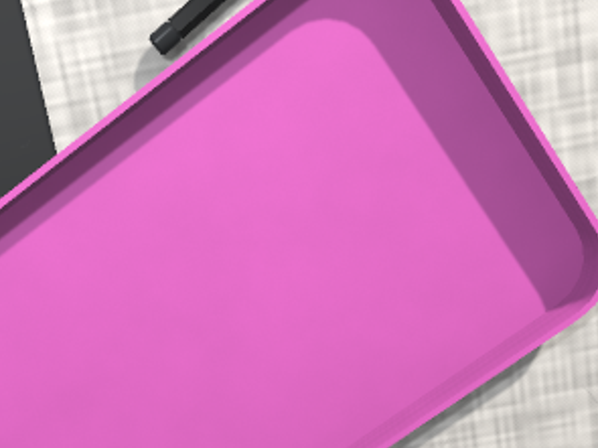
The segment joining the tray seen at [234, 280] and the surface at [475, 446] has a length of 4.5 in.
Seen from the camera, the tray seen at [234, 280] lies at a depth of 8.6 in.
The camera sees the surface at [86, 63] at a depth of 8.2 in.
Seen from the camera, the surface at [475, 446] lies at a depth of 9.5 in.
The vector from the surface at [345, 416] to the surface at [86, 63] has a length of 6.2 in.
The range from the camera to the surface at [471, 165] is 8.9 in.
